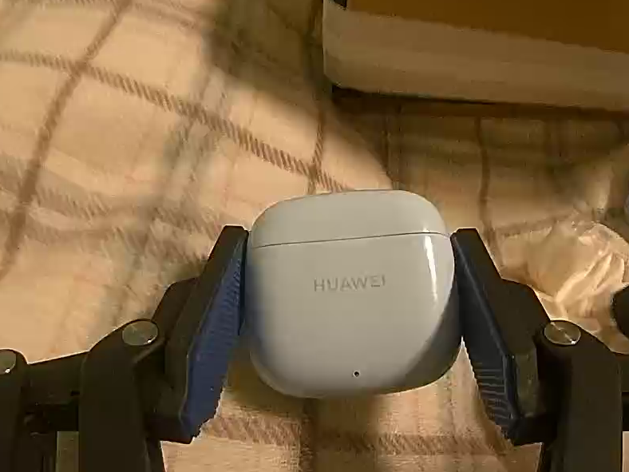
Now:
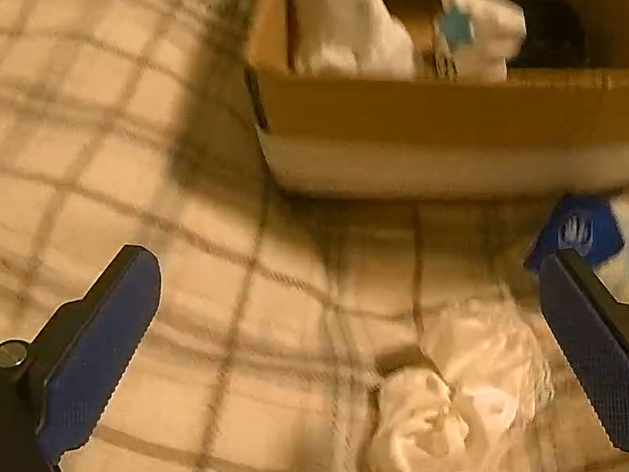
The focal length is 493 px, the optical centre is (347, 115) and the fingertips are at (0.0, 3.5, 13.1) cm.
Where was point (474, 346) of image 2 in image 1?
[587, 263]
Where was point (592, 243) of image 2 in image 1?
out of view
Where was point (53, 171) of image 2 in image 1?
[57, 52]
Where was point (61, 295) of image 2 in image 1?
[77, 218]
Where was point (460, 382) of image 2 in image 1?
[574, 303]
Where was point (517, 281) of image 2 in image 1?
[594, 201]
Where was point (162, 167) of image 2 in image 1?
[199, 51]
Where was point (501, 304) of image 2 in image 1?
[596, 222]
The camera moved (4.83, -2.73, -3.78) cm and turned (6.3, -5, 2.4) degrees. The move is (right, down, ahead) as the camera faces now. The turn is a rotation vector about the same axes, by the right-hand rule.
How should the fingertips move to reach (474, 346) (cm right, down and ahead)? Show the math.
Match in image 1: (587, 263)
Lens distortion: too large to triangulate
Estimated depth ~ 17.5 cm
Right of the camera ~ 5.0 cm
Down from the camera ~ 9.1 cm
Offset = (right, down, depth) - fingertips = (5.0, 9.1, 17.5) - (0.0, 3.5, 13.1) = (5.0, 5.6, 4.4) cm
If I closed now, would that point be between the fingertips? no
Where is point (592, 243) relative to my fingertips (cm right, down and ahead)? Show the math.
Match in image 1: out of view, so can't triangulate
Estimated depth ~ 20.8 cm
Right of the camera ~ 11.7 cm
Down from the camera ~ 6.1 cm
Offset = (right, down, depth) - fingertips = (11.7, 6.1, 20.8) - (0.0, 3.5, 13.1) = (11.7, 2.6, 7.7) cm
If I closed now, would that point be between the fingertips? no
